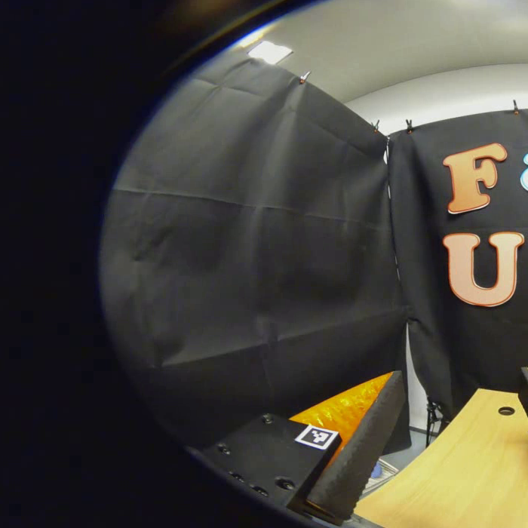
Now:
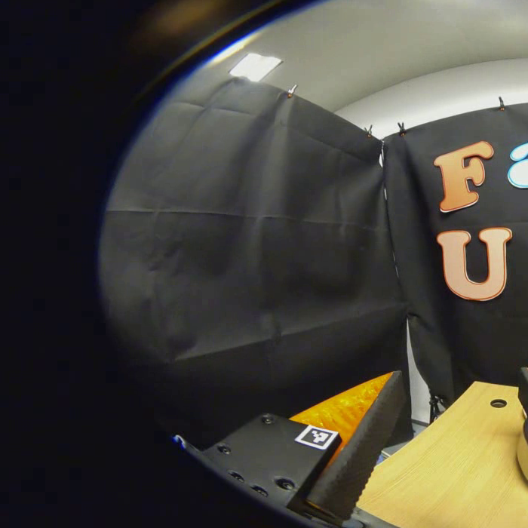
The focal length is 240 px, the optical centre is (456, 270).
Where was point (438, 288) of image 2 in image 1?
[441, 292]
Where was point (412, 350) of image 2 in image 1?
[411, 356]
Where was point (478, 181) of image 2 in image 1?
[490, 183]
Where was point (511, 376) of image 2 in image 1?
[515, 380]
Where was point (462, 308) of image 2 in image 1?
[466, 314]
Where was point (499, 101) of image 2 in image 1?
[513, 104]
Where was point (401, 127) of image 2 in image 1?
[409, 124]
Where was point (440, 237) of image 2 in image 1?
[447, 239]
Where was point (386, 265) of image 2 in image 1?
[387, 267]
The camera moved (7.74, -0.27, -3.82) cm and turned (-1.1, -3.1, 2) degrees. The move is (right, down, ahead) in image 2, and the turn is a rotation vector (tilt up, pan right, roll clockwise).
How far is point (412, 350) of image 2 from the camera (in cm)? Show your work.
In image 1: (411, 356)
Lens distortion: too large to triangulate
Estimated depth ~ 116.3 cm
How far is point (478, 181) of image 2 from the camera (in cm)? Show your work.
In image 1: (490, 183)
Lens distortion: too large to triangulate
Estimated depth ~ 92.1 cm
